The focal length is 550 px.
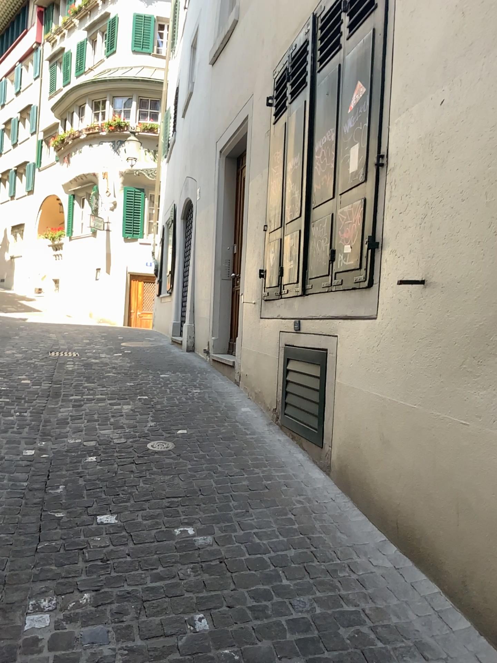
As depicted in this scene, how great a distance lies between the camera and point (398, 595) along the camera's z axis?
225 centimetres

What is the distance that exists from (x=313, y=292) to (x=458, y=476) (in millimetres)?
1906

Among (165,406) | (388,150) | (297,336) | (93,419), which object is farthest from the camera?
(165,406)

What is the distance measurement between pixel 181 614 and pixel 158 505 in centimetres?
92

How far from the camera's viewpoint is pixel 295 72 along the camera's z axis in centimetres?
467

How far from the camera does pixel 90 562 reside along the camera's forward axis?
2.40 m

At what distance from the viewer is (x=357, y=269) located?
3.14 meters

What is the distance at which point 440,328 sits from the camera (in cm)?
231

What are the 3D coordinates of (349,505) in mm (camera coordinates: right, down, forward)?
(549, 964, 3043)

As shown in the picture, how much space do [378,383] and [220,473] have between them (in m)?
1.19

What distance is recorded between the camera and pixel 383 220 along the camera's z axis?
286 centimetres

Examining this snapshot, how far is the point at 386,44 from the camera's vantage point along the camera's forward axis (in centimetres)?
295

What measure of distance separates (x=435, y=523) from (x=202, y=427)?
2.27 meters

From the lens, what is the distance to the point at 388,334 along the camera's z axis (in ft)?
9.00

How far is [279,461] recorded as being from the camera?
12.0 ft

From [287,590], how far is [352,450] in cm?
104

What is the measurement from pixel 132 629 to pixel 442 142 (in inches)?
88.8

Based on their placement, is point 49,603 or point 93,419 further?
point 93,419

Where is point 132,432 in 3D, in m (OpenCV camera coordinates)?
(-0.87, 0.76, 4.11)

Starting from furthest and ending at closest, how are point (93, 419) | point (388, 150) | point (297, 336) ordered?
point (93, 419), point (297, 336), point (388, 150)

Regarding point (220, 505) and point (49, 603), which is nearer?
point (49, 603)

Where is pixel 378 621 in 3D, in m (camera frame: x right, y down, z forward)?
(0.48, 1.10, 2.09)

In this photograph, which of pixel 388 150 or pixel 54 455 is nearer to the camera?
pixel 388 150
